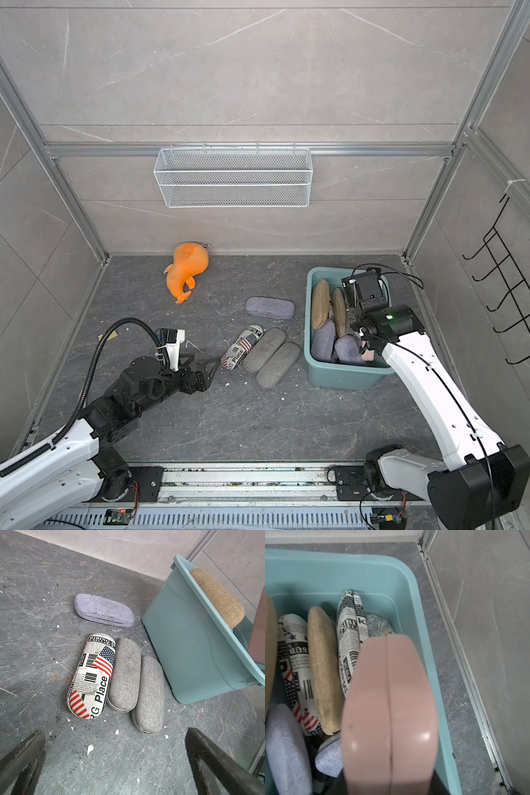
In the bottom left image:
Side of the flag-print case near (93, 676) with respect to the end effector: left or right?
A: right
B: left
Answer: B
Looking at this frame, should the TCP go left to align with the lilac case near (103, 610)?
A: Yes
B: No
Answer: A
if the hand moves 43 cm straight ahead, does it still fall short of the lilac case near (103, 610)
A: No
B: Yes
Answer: A
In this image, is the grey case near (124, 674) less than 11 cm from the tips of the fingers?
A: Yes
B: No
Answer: B
